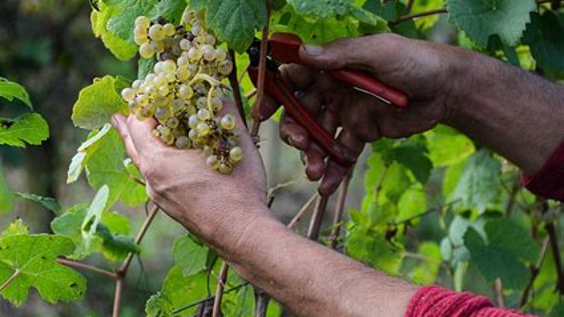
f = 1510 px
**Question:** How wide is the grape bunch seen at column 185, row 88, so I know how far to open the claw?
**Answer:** Approximately 0.3 feet.

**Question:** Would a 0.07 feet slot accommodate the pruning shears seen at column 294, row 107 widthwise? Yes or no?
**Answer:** No.

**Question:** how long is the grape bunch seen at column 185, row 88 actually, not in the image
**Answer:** Approximately 0.4 feet.

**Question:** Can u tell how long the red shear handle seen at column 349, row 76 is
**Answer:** Approximately 0.4 feet.

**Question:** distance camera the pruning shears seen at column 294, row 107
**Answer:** Approximately 4.6 feet.

